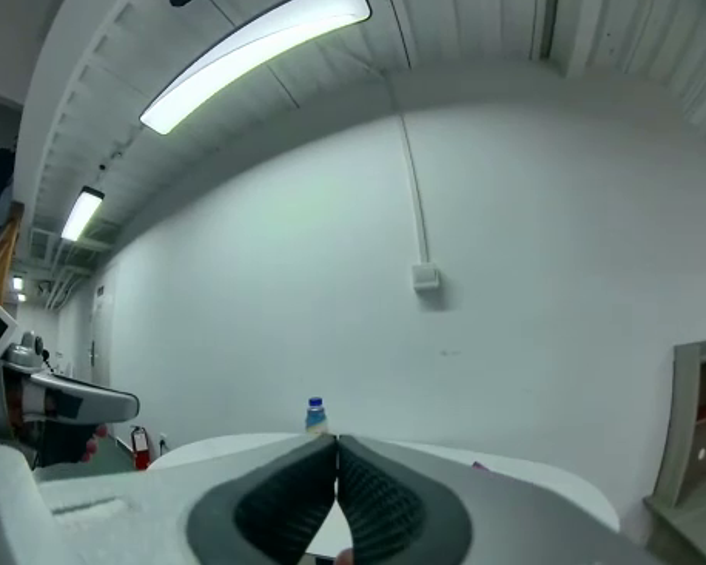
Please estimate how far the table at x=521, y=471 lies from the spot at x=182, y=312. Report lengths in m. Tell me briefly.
Somewhere around 1.90 meters.
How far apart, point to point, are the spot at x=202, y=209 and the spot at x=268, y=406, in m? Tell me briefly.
About 1.45 meters apart.
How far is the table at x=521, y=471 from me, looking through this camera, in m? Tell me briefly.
Somewhere near 0.44 meters.
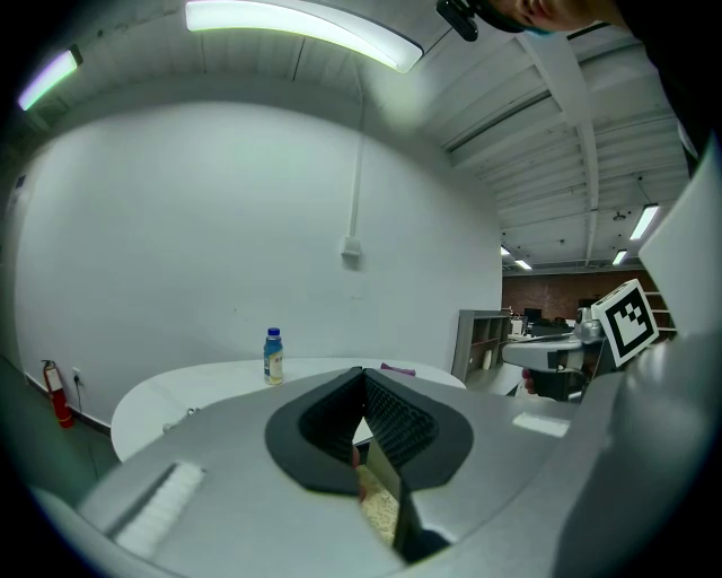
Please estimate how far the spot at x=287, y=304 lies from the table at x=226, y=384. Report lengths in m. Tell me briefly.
Somewhere around 0.45 meters.
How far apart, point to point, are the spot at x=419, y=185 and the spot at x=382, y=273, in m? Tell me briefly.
About 0.81 meters apart.
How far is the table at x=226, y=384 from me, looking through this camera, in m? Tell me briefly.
Somewhere near 0.48 meters.
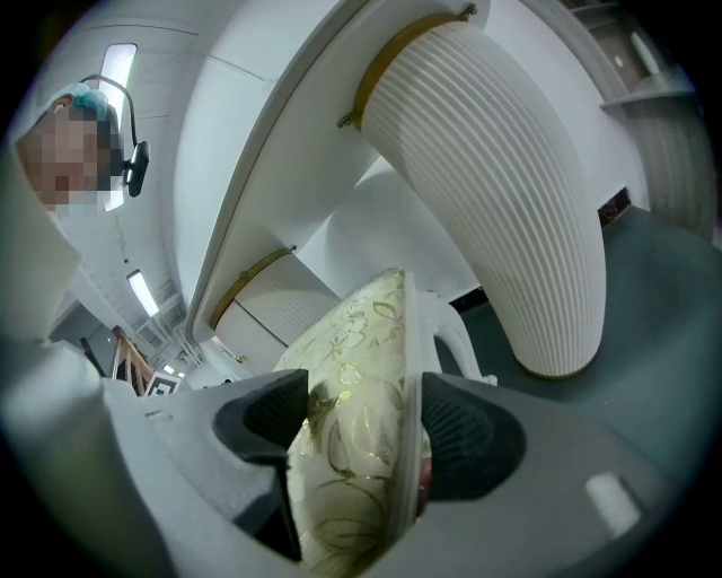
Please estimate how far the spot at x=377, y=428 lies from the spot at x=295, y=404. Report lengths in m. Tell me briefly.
Somewhere around 0.04 meters.
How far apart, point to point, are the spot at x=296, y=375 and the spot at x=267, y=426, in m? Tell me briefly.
About 0.03 meters apart.
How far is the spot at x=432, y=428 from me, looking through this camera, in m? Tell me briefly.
Somewhere near 0.07 meters.
